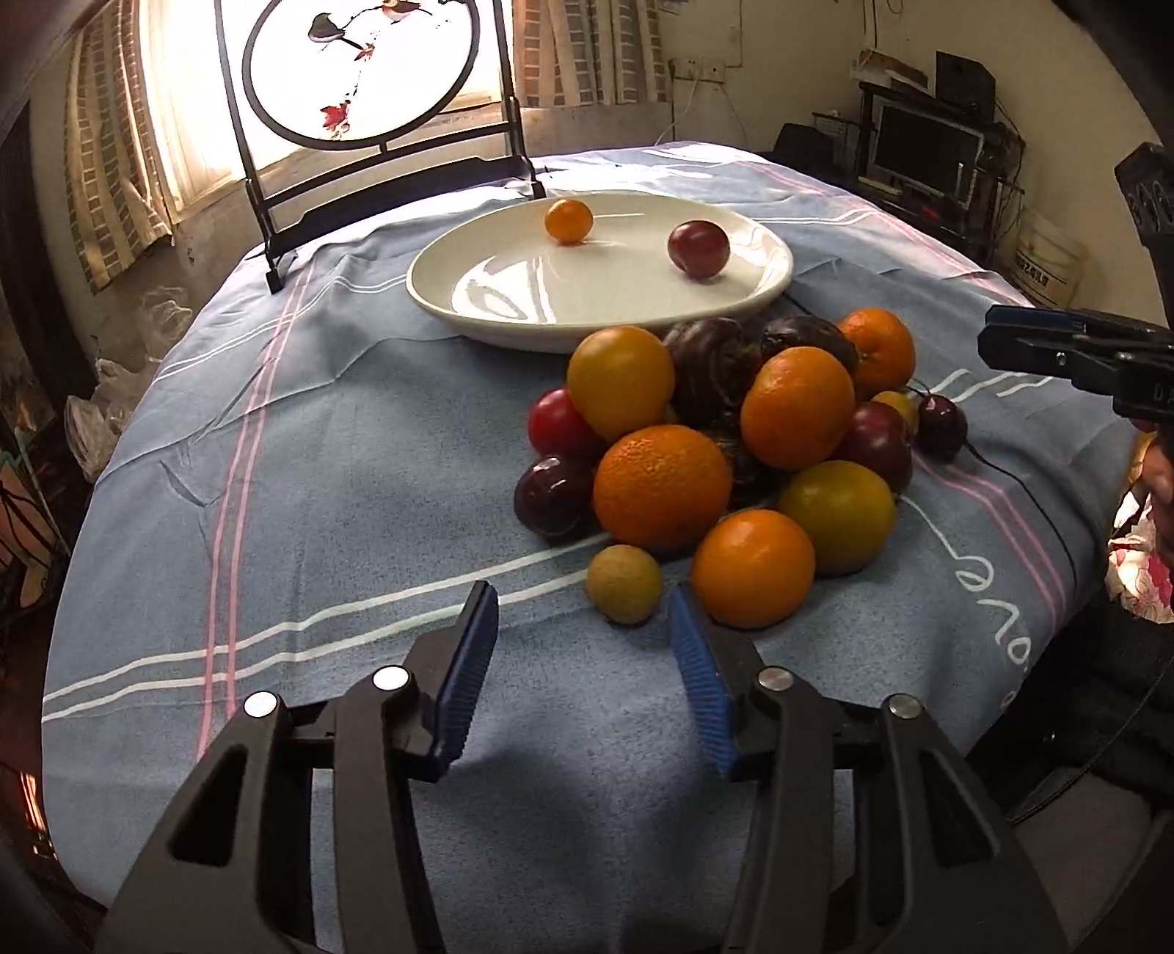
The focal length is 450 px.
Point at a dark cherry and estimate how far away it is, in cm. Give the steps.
Position in the image: (552, 494)
Edges: (543, 536), (564, 459)
Apparent size = √((564 − 543)² + (536 − 459)²) = 80 px
Physical size ≈ 2.7 cm
Depth = focal length × physical size / apparent size = 450 × 2.7 / 80 = 15.2 cm
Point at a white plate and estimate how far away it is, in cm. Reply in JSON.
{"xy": [495, 276], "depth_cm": 30.1}
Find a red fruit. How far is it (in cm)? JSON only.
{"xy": [698, 246], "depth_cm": 25.2}
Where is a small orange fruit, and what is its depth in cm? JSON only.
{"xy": [756, 561], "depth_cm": 11.2}
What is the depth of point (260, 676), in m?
0.126
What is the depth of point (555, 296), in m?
0.271
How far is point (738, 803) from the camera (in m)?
0.083
